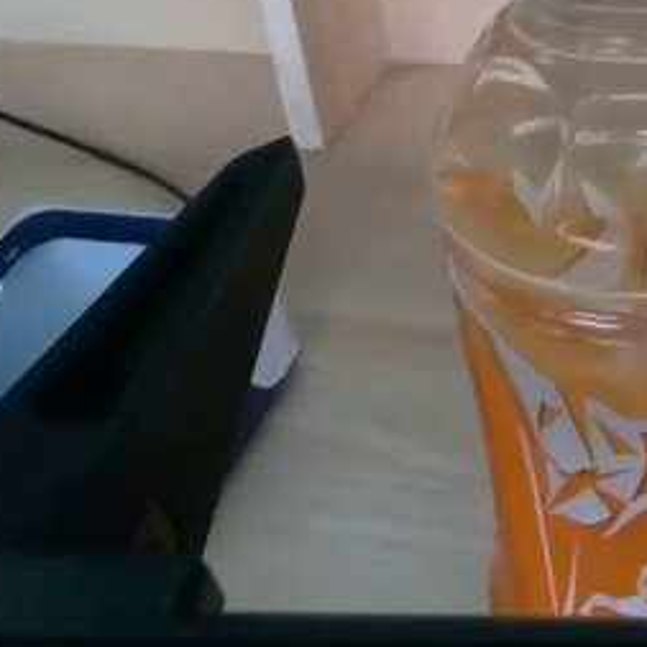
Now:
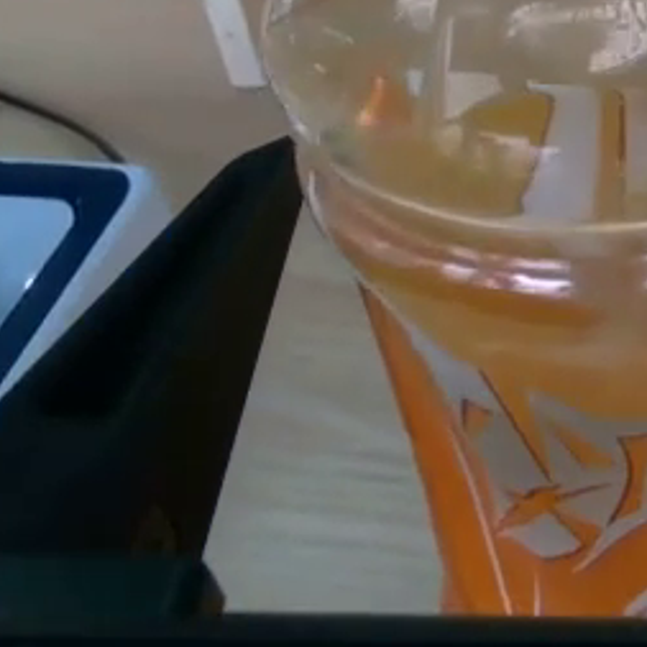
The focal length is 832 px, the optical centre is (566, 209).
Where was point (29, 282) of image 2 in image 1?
hidden
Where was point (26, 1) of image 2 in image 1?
[107, 62]
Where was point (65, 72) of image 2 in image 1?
[144, 130]
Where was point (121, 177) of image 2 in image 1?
hidden
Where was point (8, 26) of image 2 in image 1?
[92, 85]
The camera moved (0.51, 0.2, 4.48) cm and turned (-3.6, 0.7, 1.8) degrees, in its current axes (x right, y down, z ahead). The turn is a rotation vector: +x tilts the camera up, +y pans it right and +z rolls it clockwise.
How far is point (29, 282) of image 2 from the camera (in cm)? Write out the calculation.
In image 1: hidden, so can't triangulate
Depth ~ 19.8 cm
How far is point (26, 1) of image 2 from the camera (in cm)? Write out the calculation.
In image 1: (107, 62)
Lens distortion: small
Corrected for the turn = (107, 62) rotated by (3.6, -0.7, -1.8) degrees = (82, 21)
Disparity in x = 82 - 26 = 56 px
Pixels from centre = 82 - 566 = -484 px
Depth = (focal length * move right - pixels from centre * move ahead) / disparity = (832 * 0.51 - (-484) * 4.48) / 56 = (424.32 - (-2168.32)) / 56 = 2592.64 / 56 = 46.3 cm
